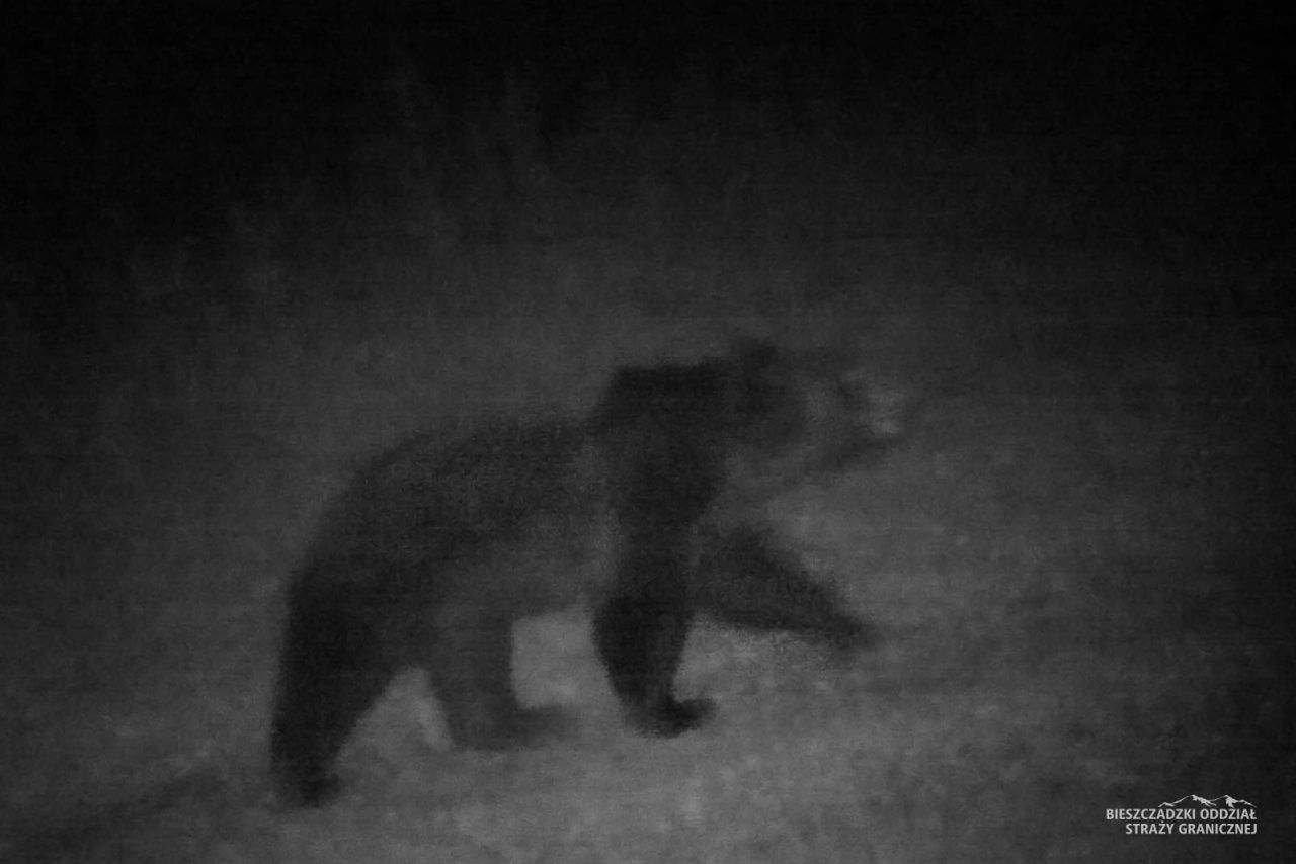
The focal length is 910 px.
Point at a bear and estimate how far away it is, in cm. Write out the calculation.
Location: (567, 546)
Edge pixels: (281, 676), (888, 428)
Size in pixels = √((888 - 281)² + (676 - 428)²) = 656 px
Physical size ≈ 160.0 cm
Distance = focal length × physical size / size in pixels = 910 × 160.0 / 656 = 222.0 cm
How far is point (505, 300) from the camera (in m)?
2.147
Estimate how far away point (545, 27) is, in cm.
205.8
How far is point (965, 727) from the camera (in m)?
2.358
